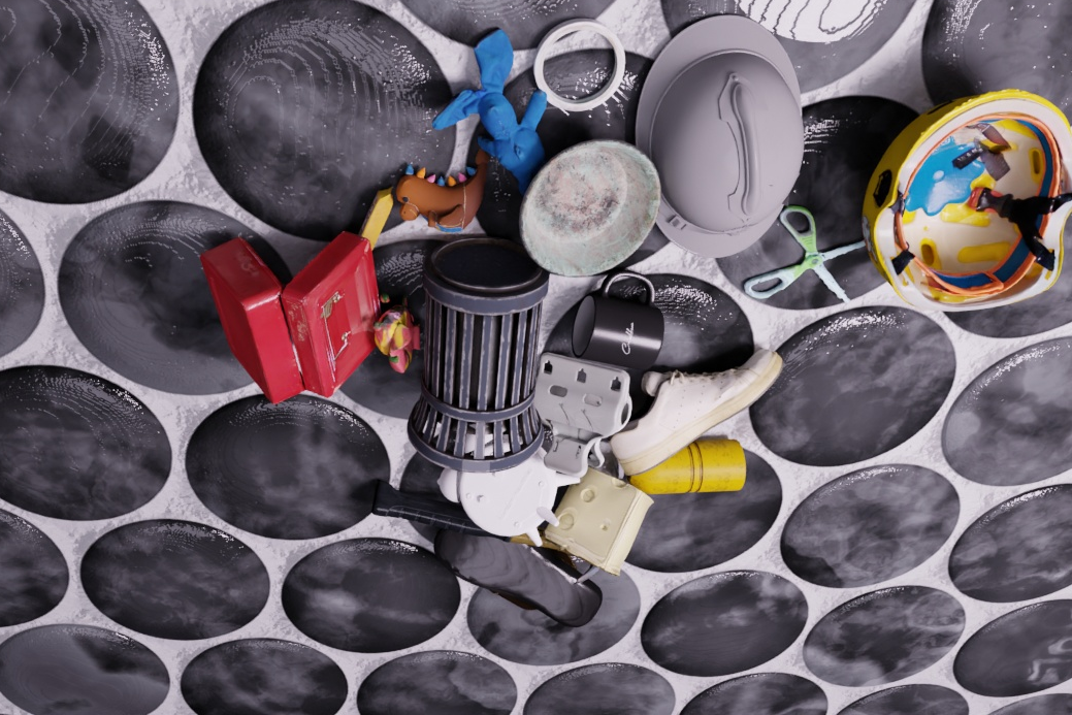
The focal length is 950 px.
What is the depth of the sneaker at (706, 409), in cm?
119.8
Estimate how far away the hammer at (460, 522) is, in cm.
130.0
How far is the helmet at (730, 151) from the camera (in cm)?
97.5
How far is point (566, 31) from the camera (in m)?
0.96
